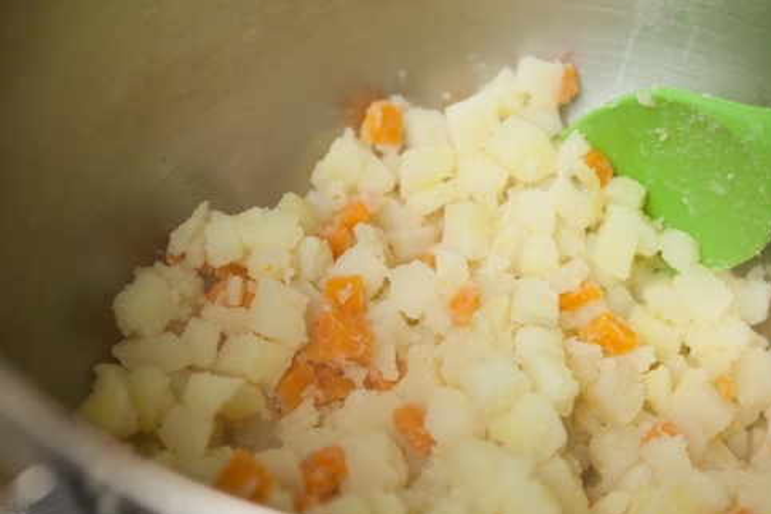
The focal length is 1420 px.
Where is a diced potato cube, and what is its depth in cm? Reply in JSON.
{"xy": [546, 366], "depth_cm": 32.2}
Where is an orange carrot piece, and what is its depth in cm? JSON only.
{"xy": [340, 337], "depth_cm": 33.0}
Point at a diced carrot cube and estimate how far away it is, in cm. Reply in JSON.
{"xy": [321, 476], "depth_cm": 29.5}
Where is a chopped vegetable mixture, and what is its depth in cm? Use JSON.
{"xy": [489, 350], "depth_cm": 33.1}
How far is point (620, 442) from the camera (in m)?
0.327
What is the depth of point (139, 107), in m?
0.333
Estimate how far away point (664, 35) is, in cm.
36.3
